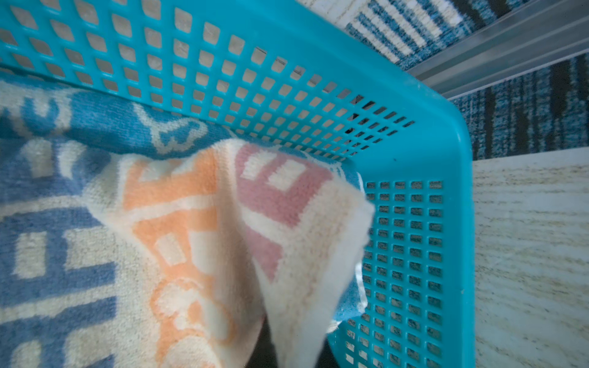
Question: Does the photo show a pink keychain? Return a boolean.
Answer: false

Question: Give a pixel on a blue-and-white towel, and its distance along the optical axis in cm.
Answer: (105,127), 10.9 centimetres

